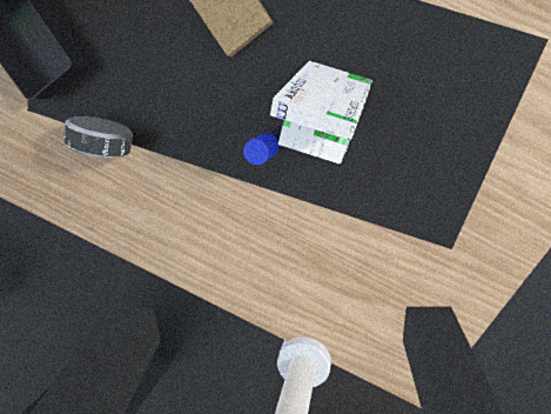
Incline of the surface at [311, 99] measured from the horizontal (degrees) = 75
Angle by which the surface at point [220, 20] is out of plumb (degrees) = 90
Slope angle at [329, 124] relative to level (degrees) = 15
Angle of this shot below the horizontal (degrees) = 68
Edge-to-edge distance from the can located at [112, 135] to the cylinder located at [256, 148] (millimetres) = 173
